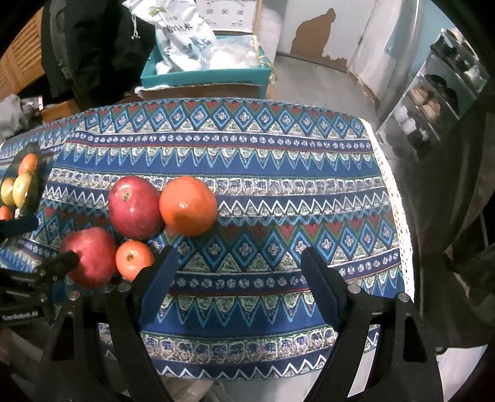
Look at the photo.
Suppose the apple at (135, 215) and a cup placed at the exact middle of the image trade positions. Which way does the cup travel, left or right?
(A) right
(B) left

B

If this image were split down the middle into two tiles, which tile would hold the apple, left or right?
(A) right
(B) left

B

